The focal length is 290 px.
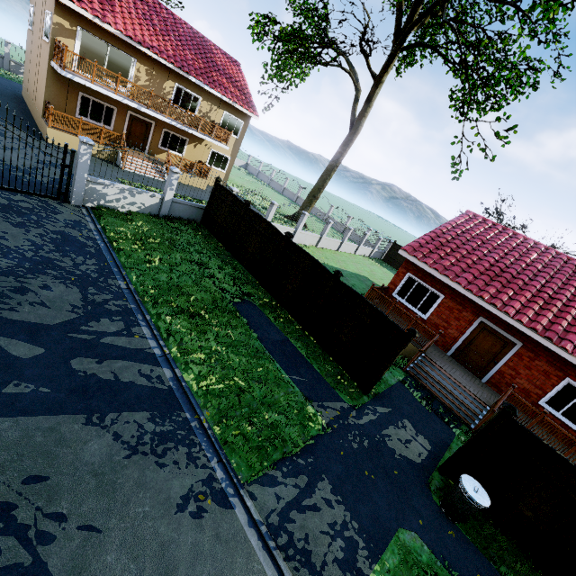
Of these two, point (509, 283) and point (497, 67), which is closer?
point (509, 283)

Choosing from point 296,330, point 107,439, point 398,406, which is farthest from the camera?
point 296,330

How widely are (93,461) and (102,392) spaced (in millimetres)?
1306

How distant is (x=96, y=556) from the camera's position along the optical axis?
367cm

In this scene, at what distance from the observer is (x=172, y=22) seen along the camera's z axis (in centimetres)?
2023

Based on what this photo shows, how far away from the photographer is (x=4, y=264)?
7051mm

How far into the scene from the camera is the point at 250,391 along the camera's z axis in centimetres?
708

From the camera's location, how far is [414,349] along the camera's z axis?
12250 millimetres

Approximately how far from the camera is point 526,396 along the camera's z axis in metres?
11.4

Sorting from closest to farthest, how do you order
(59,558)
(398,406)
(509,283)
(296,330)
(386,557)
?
(59,558)
(386,557)
(398,406)
(296,330)
(509,283)

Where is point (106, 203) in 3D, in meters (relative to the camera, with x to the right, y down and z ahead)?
(-7.60, -3.53, 12.07)

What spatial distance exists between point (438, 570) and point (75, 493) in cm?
649

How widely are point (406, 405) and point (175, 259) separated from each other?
964cm

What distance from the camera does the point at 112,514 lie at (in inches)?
161

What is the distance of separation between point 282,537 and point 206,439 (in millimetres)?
2101

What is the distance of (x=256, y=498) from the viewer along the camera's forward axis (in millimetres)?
5160

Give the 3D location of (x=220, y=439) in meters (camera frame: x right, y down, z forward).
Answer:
(-1.34, 3.03, 5.76)

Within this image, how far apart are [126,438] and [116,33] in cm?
2115

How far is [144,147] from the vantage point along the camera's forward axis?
20.7 metres

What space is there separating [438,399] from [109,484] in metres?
10.5

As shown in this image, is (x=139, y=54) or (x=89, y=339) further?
(x=139, y=54)

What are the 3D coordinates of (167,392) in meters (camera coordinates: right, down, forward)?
(-2.57, 2.24, 6.15)

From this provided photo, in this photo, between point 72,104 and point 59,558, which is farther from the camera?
point 72,104
